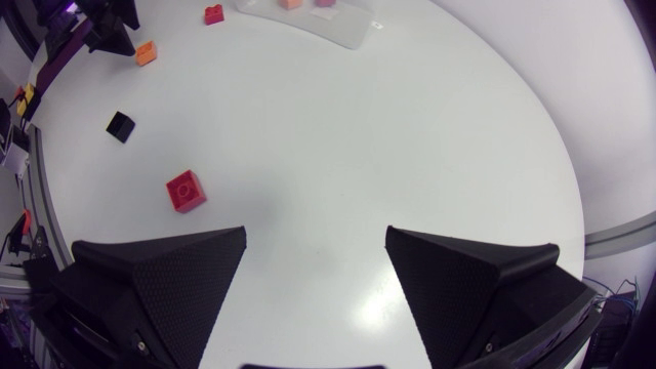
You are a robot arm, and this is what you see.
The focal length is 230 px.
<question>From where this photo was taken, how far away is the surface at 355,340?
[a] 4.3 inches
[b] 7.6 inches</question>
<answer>b</answer>
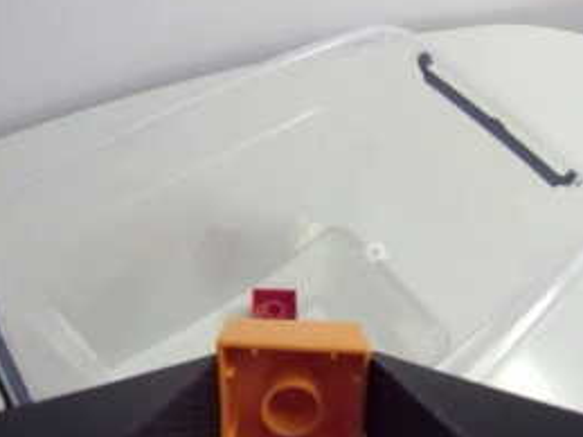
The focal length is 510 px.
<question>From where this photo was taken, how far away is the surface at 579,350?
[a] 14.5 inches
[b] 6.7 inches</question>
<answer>a</answer>
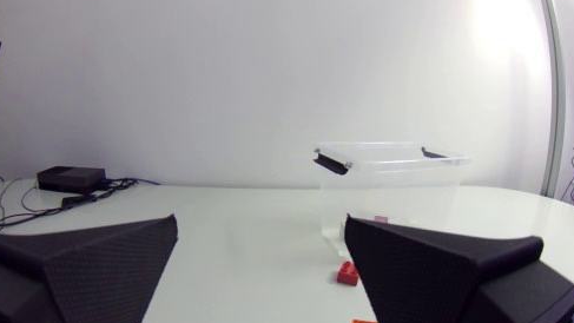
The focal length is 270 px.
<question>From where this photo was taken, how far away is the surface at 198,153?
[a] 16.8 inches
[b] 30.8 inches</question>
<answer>b</answer>
